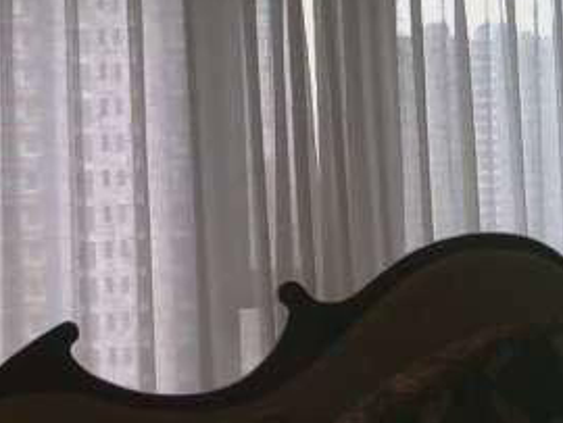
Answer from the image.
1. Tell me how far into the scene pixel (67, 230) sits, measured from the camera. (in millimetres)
2444 millimetres
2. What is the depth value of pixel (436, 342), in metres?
1.968 metres
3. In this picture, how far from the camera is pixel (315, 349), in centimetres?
200.9 centimetres
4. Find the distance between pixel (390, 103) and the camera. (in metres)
2.771 metres
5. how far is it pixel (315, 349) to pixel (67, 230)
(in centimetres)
89.6 centimetres
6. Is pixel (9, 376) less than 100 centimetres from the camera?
no
